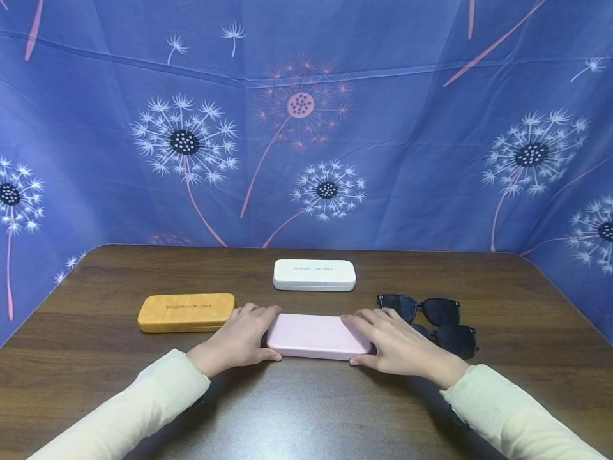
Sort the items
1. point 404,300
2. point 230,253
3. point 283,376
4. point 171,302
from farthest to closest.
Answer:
point 230,253 > point 404,300 > point 171,302 > point 283,376

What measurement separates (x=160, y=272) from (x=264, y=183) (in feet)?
1.016

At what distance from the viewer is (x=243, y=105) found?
18.23 inches

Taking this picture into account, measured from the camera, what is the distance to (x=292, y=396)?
41.7cm

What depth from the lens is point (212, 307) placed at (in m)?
0.501

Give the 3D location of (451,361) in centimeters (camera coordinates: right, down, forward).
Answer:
(18.1, 18.2, 38.7)

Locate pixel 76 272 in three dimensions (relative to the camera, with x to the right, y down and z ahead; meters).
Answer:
(-0.496, 0.103, 0.600)

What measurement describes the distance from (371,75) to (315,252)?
40.9 cm

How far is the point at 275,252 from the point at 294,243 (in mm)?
53

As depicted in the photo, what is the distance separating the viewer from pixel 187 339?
1.590ft

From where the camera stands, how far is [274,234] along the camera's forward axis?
0.666 metres

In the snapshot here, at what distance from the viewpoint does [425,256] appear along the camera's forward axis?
706 millimetres

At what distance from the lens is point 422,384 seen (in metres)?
0.452

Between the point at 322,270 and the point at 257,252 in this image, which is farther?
the point at 257,252

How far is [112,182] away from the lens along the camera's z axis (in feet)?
1.793

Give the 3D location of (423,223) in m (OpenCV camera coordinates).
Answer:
(0.253, -0.016, 0.667)

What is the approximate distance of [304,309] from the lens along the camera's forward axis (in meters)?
0.538

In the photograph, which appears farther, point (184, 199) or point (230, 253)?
point (230, 253)

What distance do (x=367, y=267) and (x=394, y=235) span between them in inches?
4.03

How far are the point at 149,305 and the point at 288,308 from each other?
0.245 metres

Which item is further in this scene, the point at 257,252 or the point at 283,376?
the point at 257,252

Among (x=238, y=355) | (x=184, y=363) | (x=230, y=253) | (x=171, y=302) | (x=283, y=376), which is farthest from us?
(x=230, y=253)

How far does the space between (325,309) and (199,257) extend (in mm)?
318
